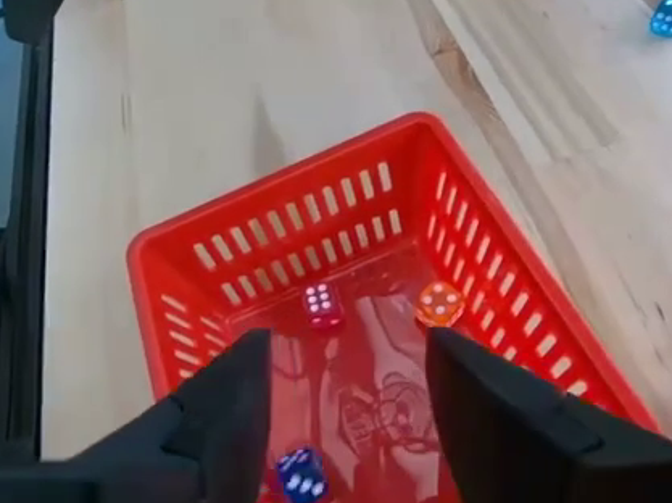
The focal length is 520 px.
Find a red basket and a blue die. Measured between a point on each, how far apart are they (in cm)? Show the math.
Red basket: at (381, 218), depth ~ 20.4 cm
Blue die: at (302, 473), depth ~ 17.8 cm
Gap in the image plane ~ 9.4 cm
Depth gap = 20.4 - 17.8 = 2.6 cm
Total distance = sqrt(gap in the image plane**2 + depth gap**2) = sqrt(9.4**2 + 2.6**2) = 9.8 cm
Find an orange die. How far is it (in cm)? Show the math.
Position in the image: (442, 302)
Edges: (419, 295), (458, 315)
Size in pixels = sqrt((458 - 419)**2 + (315 - 295)**2) = 44 px
Actual size ~ 1.5 cm
Depth = focal length * actual size / size in pixels = 520 * 1.5 / 44 = 17.7 cm
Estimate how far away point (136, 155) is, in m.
0.28
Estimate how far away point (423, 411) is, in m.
0.18
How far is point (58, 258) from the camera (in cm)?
25.7
